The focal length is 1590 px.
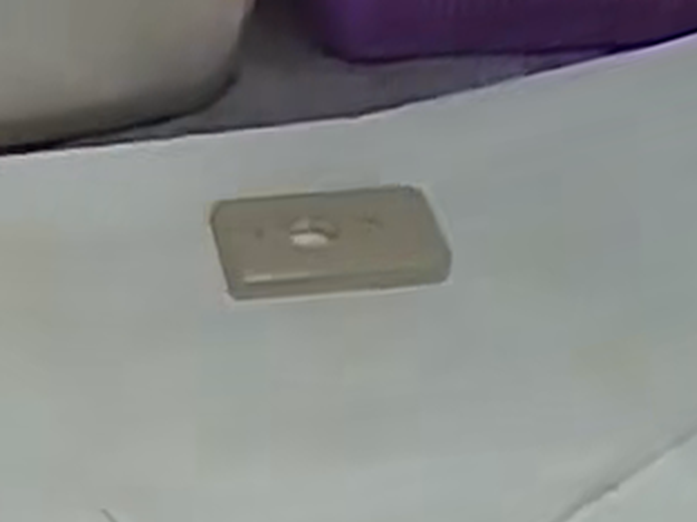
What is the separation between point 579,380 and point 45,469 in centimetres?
16.5

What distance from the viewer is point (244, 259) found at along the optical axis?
0.544 m

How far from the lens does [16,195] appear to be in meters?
0.572

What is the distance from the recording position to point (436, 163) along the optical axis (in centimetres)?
58.8

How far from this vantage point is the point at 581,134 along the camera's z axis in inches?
23.43

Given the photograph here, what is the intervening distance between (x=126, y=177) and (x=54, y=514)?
168 mm

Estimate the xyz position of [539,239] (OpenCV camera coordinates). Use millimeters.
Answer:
(66, -7, 559)

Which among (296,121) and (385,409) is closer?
(385,409)

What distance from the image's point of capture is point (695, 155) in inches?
22.69

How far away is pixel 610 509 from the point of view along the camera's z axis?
455 millimetres

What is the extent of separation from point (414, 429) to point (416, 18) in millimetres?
227

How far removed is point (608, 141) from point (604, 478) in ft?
0.545

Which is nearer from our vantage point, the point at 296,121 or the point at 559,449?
the point at 559,449

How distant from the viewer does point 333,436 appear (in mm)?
472

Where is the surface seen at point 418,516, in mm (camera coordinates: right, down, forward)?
(19, 71, 445)

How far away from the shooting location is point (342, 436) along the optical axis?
472 millimetres

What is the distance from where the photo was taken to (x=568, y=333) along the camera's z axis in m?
0.515

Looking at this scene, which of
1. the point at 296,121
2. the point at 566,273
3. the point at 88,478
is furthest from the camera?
the point at 296,121

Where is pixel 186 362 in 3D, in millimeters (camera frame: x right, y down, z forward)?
(-51, 32, 496)

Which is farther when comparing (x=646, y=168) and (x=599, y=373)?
(x=646, y=168)

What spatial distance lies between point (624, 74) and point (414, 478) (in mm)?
225

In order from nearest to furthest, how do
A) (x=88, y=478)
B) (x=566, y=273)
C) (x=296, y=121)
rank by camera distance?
(x=88, y=478) < (x=566, y=273) < (x=296, y=121)

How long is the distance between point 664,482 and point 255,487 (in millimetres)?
118
